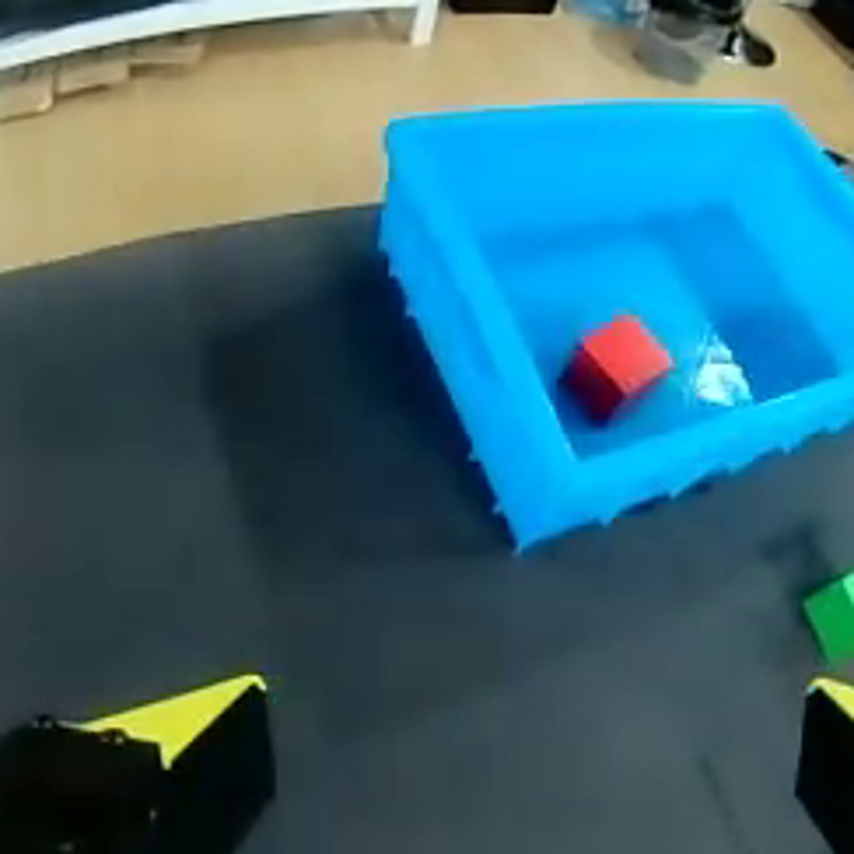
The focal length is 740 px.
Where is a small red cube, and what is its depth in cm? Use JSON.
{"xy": [621, 362], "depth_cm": 28.7}
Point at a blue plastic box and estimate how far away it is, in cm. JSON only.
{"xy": [705, 222], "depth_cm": 39.3}
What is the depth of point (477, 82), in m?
1.614
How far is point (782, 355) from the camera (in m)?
0.357
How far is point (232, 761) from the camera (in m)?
0.090
